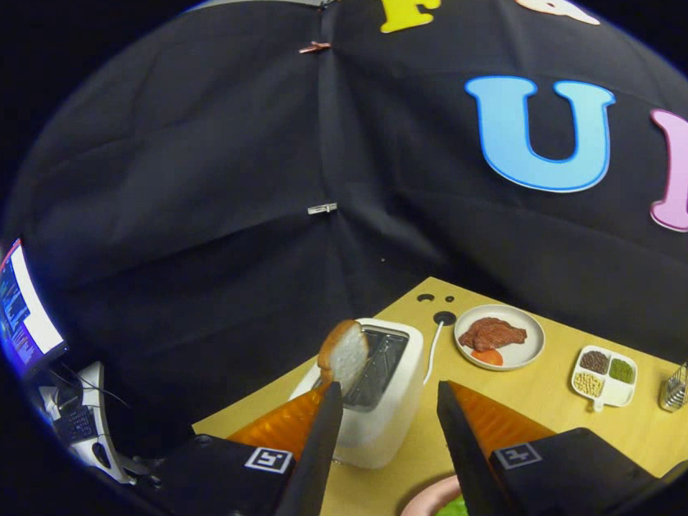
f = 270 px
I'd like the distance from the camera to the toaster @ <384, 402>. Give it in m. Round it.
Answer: 0.25
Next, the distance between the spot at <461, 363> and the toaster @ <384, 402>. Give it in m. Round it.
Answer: 0.27
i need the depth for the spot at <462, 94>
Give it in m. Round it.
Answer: 0.48
